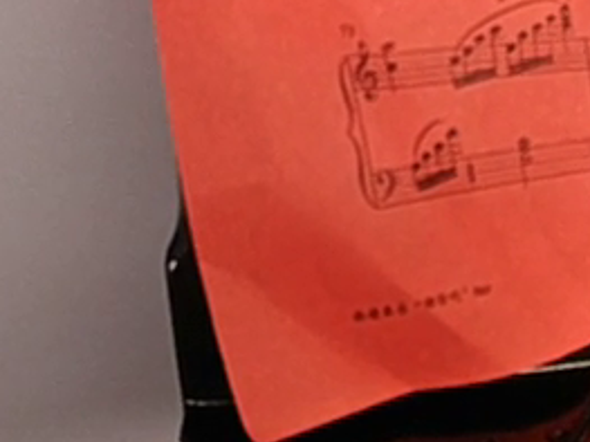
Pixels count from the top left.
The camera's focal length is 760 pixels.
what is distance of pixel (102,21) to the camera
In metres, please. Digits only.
0.495
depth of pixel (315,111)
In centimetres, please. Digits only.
12.7
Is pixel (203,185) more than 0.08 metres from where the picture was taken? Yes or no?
yes
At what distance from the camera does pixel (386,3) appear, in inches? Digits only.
5.1
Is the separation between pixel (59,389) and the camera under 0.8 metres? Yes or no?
yes
